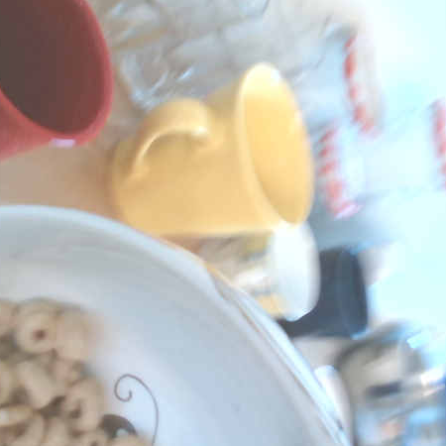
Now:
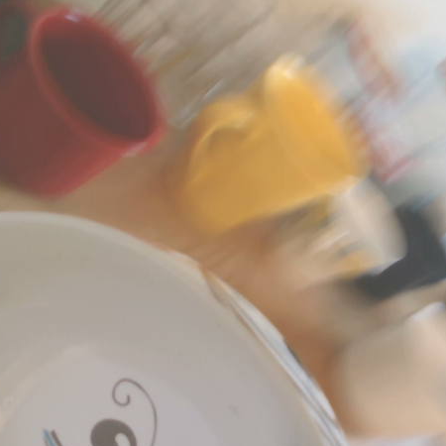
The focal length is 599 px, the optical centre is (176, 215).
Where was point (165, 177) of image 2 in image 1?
[109, 162]
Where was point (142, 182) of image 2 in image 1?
[80, 164]
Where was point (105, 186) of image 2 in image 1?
[34, 163]
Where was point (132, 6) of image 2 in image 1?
out of view
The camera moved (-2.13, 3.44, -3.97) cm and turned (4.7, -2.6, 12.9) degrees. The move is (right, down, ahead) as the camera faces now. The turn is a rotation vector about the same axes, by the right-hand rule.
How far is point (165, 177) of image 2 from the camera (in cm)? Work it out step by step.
Match in image 1: (109, 162)
Lens distortion: small
Corrected for the turn = (109, 162) rotated by (-4.7, 2.6, -12.9) degrees = (132, 224)
Parallax in y = 224 − 177 = 47 px
Pixels from centre = 224 − 215 = 9 px
Depth = (focal length × move down − pixels from centre × move ahead) ÷ parallax = (599 × 3.44 − 9 × (-3.97)) ÷ 47 = (2060.56 − (-35.73)) ÷ 47 = 2096.29 ÷ 47 = 44.6 cm
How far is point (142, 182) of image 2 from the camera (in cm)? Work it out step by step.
Match in image 1: (80, 164)
Lens distortion: small
Corrected for the turn = (80, 164) rotated by (-4.7, 2.6, -12.9) degrees = (104, 232)
Parallax in y = 232 − 182 = 50 px
Pixels from centre = 232 − 215 = 17 px
Depth = (focal length × move down − pixels from centre × move ahead) ÷ parallax = (599 × 3.44 − 17 × (-3.97)) ÷ 50 = (2060.56 − (-67.49)) ÷ 50 = 2128.05 ÷ 50 = 42.6 cm
